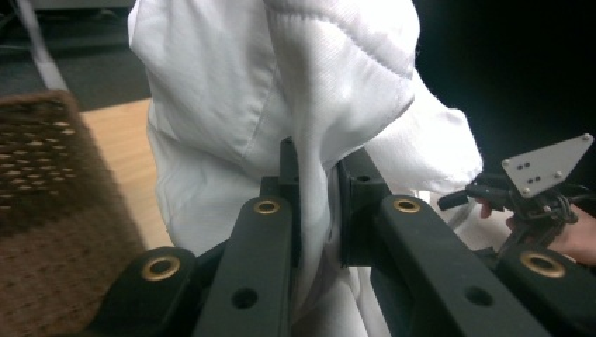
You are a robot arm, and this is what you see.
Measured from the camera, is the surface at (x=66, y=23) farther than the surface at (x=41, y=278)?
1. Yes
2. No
1.
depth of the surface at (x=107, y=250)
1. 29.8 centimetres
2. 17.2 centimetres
1.
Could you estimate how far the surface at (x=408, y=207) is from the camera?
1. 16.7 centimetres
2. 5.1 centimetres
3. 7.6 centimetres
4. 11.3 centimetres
3.
